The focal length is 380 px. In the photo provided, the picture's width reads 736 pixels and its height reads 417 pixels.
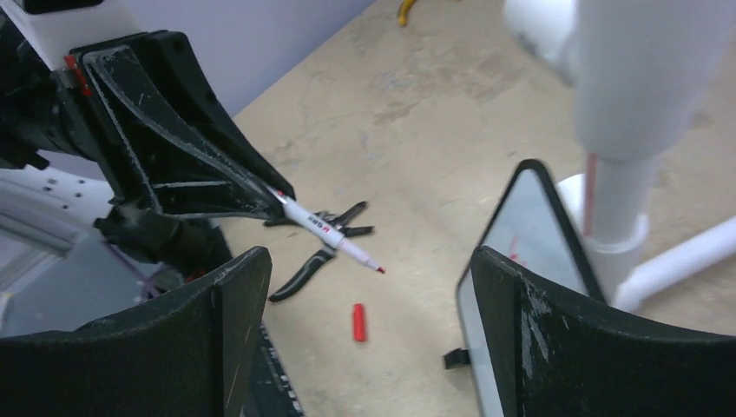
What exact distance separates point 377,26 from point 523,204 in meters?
0.597

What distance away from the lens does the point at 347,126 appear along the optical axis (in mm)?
596

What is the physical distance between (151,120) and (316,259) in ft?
0.988

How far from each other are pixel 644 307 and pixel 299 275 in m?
0.364

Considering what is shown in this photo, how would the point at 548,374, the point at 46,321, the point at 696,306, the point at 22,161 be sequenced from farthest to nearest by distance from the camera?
1. the point at 46,321
2. the point at 696,306
3. the point at 22,161
4. the point at 548,374

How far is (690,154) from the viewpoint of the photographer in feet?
1.232

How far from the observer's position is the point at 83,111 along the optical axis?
7.91 inches

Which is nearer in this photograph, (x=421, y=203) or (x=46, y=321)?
(x=421, y=203)

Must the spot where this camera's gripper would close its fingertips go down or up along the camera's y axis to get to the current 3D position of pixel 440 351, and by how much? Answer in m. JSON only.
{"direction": "down", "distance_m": 0.111}

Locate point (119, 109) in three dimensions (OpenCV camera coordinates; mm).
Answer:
(-138, -56, 202)

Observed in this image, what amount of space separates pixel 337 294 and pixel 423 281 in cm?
10.8

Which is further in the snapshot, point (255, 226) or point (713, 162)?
point (255, 226)

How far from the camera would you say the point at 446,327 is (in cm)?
38.5

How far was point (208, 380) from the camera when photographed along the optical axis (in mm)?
93

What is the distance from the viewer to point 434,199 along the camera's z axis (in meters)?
0.466

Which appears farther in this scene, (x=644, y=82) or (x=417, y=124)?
(x=417, y=124)

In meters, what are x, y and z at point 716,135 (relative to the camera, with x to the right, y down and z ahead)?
(0.343, -0.079, 0.374)

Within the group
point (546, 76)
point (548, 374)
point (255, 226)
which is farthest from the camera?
point (255, 226)

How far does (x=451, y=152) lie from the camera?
19.37 inches

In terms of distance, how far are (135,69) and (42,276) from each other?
0.761m

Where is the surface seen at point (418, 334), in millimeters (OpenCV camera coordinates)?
(46, 126, 392)

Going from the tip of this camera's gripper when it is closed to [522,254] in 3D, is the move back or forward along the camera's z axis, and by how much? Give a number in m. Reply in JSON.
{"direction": "forward", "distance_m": 0.081}

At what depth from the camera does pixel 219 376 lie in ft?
0.324

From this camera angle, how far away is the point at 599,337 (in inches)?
2.55

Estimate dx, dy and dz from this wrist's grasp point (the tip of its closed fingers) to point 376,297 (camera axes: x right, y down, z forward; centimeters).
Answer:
(0.3, 6.9, 28.4)

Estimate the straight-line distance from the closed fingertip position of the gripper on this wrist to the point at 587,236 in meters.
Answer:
0.121
